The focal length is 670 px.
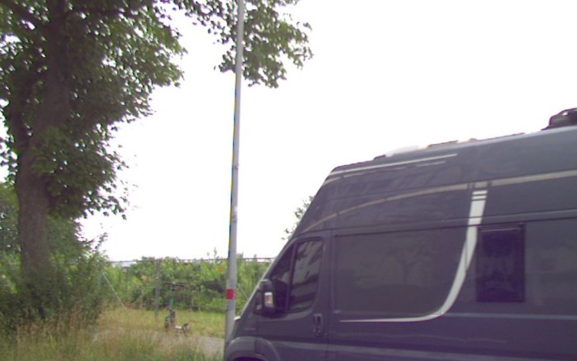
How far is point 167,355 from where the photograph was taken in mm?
10017

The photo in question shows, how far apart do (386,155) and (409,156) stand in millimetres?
315

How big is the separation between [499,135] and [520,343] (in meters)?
1.55

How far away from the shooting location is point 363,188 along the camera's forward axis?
19.6 ft

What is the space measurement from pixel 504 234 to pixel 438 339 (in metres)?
0.96

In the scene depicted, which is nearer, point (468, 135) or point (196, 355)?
point (468, 135)

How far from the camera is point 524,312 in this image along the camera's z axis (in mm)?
4595

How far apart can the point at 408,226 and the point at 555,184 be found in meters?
1.30

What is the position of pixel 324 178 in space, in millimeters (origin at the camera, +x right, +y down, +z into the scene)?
(360, -21, 6500)

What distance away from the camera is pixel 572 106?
4725 millimetres

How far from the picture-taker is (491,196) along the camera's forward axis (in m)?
4.98

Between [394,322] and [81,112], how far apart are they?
376 inches

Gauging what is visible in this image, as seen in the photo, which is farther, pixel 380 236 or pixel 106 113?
pixel 106 113

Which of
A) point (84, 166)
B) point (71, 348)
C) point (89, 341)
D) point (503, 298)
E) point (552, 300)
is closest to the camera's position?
point (552, 300)

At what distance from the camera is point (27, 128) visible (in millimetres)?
13833

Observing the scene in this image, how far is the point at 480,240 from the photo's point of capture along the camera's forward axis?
500cm

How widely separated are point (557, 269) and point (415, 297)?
1.29 meters

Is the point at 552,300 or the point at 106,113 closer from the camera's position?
the point at 552,300

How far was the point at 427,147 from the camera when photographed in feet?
18.4

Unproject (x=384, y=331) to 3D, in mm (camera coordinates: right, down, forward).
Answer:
(815, 1251, 5600)

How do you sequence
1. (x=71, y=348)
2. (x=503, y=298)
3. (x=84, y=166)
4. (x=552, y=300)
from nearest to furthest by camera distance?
(x=552, y=300) < (x=503, y=298) < (x=71, y=348) < (x=84, y=166)

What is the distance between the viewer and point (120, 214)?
14.2 m

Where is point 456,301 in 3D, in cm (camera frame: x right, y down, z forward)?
(130, 90, 504)
